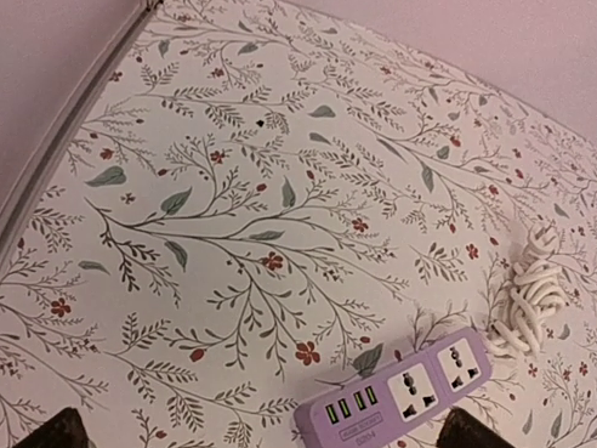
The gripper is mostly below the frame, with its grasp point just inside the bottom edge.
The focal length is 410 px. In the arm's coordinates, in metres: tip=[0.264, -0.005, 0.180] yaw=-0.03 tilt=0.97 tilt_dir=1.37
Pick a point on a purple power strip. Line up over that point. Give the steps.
Purple power strip: at (351, 421)
Going straight down, the gripper lands at: (198, 439)
Offset right in the picture ≈ 0.095 m
Offset up in the picture ≈ 0.010 m
Picture right, in the arm's axes = (cos(yaw), sin(yaw)) = (cos(-0.03), sin(-0.03)) = (1.000, -0.030)
Picture up, in the arm's axes = (-sin(yaw), cos(yaw)) = (0.030, 1.000)
Move = offset right × picture right + offset up × picture up = 0.095 × (1.000, -0.030) + 0.010 × (0.030, 1.000) = (0.095, 0.007) m
Target = tip + move = (0.264, -0.005) + (0.095, 0.007) = (0.359, 0.002) m
Distance to move = √(0.095² + 0.007²) = 0.095 m
Lined up before moving (within 0.02 m)? 0.095 ≥ 0.02, so no
